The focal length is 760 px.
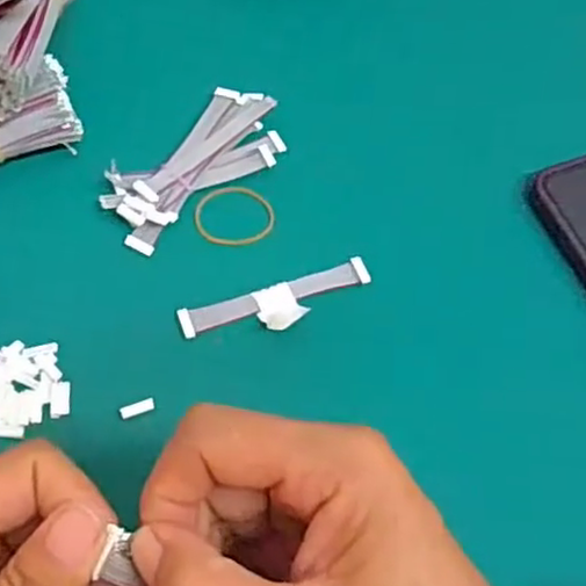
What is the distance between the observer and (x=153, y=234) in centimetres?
35.4

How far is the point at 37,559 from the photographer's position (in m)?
0.203

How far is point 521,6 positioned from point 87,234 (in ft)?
1.314

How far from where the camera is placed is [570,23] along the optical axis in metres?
0.557

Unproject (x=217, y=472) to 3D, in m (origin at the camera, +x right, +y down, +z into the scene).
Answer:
(-0.020, 0.047, 0.207)

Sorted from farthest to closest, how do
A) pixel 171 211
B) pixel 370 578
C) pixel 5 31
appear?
pixel 171 211, pixel 5 31, pixel 370 578

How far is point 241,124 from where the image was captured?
38.2 centimetres

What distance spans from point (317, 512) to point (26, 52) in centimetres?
23.8

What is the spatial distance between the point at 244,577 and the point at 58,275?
0.625ft

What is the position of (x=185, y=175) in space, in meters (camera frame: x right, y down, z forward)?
(-0.053, -0.057, 0.365)

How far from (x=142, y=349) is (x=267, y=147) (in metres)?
0.119

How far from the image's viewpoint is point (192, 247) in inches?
14.20

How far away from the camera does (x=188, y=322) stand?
33.8 cm

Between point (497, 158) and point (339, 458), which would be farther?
point (497, 158)

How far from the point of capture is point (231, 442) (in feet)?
0.680

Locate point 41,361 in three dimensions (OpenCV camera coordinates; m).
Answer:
(-0.108, 0.029, 0.322)

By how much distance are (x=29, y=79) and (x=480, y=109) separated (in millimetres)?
387

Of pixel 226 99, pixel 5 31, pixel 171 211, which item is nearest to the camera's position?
pixel 5 31

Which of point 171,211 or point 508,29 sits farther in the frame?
point 508,29

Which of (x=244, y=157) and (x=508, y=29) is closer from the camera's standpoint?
(x=244, y=157)

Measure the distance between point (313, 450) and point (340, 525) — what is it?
0.063 ft

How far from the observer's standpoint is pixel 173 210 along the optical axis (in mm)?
359

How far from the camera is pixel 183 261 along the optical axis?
0.357 m
